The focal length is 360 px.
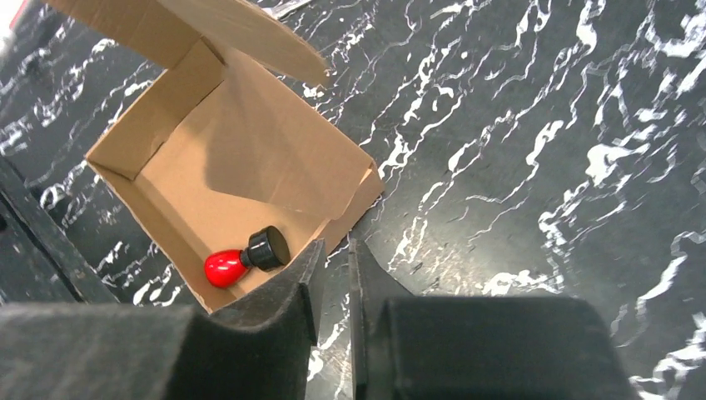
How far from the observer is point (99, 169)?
15.33 inches

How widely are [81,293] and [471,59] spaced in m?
0.510

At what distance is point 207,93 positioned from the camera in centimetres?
44.2

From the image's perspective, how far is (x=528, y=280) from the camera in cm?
31.5

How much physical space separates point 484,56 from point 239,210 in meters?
0.311

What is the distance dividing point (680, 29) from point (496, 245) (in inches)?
11.07

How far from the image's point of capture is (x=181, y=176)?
41.8 cm

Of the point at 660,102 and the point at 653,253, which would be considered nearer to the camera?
the point at 653,253

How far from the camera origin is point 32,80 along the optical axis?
523mm

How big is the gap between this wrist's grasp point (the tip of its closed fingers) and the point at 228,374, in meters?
0.104

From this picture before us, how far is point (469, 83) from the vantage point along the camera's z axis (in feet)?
1.243

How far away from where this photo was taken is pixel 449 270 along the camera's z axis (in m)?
0.331

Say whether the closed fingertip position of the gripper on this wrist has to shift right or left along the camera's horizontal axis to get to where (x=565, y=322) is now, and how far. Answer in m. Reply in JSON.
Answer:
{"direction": "right", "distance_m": 0.027}

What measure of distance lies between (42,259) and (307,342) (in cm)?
49.9

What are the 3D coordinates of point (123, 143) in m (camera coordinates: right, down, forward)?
(-0.260, -0.068, 0.404)

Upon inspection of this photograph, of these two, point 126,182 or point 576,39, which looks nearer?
point 576,39

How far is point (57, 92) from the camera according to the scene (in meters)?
0.505

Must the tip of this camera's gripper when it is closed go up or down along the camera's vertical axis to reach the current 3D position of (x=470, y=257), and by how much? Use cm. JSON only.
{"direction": "down", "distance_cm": 3.2}

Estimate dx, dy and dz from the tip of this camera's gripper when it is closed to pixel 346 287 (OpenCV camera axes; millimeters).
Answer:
(1, 63, 197)

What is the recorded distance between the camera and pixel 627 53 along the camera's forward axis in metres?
0.353

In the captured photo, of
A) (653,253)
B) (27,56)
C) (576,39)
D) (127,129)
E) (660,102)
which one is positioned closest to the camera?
(653,253)

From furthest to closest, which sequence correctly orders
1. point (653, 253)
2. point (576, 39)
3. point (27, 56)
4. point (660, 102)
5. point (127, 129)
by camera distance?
point (27, 56), point (127, 129), point (576, 39), point (660, 102), point (653, 253)

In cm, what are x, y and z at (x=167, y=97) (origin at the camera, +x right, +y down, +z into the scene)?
(-21.4, -12.2, 41.2)

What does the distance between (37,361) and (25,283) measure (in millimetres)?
545

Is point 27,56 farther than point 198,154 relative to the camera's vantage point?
Yes

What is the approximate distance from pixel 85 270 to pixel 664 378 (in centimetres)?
57.3

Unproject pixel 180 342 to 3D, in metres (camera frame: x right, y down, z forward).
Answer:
(-0.016, 0.013, 0.033)
